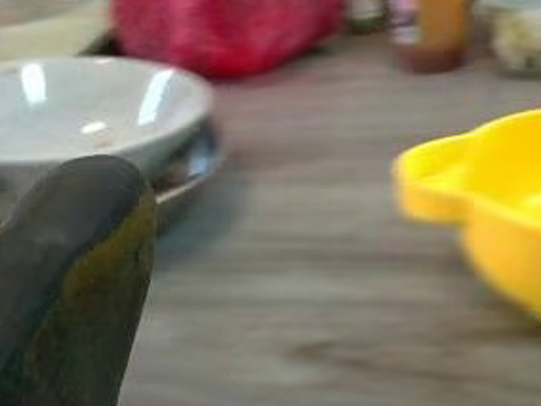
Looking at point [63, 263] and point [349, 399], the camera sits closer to point [63, 263].
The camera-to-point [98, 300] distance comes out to 8.1 cm.
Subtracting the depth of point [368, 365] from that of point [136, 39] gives 30.0 cm.
